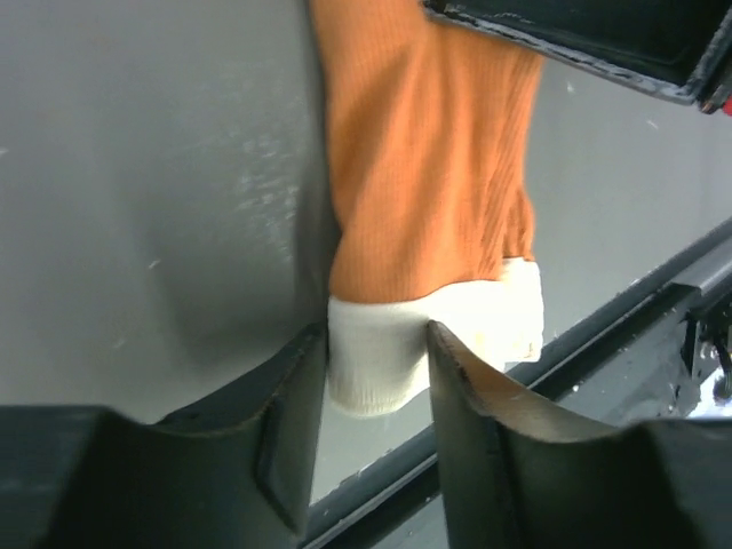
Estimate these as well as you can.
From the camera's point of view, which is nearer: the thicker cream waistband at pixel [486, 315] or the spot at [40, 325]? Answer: the spot at [40, 325]
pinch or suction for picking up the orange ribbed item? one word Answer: Pinch
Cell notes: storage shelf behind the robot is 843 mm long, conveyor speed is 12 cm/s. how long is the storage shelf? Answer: 843 mm
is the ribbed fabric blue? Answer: No, it's orange
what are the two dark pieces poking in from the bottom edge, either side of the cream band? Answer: Gripper fingers
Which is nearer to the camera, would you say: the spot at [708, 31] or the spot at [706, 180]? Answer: the spot at [708, 31]
